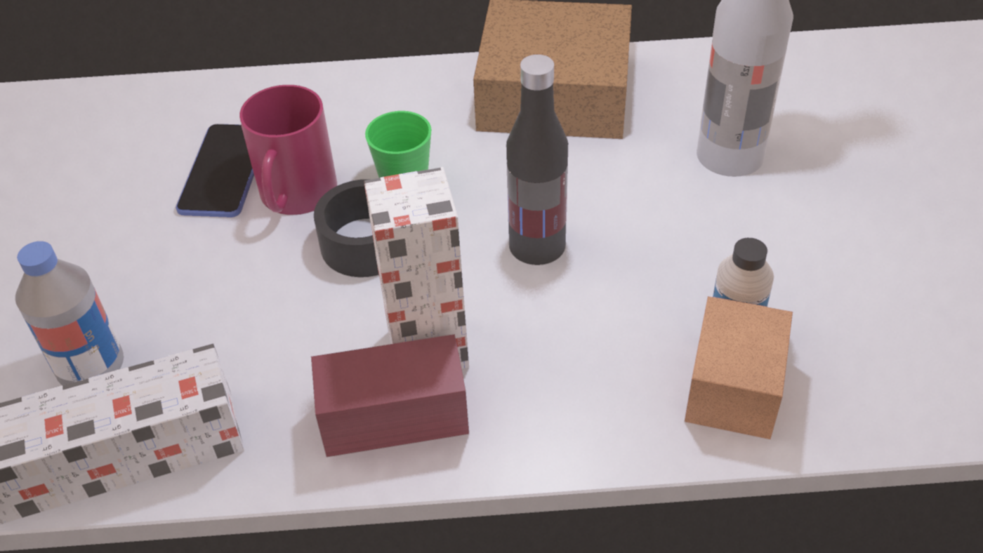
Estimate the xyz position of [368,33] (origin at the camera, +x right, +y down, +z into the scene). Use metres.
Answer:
(-0.312, -0.620, 2.747)

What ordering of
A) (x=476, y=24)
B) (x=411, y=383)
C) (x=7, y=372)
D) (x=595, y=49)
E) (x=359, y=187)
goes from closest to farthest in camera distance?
1. (x=411, y=383)
2. (x=7, y=372)
3. (x=359, y=187)
4. (x=595, y=49)
5. (x=476, y=24)

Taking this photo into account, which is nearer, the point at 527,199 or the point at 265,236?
the point at 527,199

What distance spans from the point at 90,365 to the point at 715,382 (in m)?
0.57

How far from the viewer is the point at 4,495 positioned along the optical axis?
0.90m

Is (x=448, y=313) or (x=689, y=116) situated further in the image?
(x=689, y=116)

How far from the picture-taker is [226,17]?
110.90 inches

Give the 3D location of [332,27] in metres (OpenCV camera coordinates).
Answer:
(-0.409, -0.642, 2.771)

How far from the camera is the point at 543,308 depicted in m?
1.07

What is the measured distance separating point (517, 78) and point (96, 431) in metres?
0.59

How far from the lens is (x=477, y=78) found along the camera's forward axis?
3.960ft

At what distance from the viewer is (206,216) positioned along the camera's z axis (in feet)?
3.87

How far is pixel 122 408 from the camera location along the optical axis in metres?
0.92

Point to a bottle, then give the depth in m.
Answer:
[537,169], 1.018 m

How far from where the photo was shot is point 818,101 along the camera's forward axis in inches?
50.44

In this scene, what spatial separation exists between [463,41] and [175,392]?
6.316ft

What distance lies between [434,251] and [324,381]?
0.503 ft

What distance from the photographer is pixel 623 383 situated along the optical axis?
100.9cm
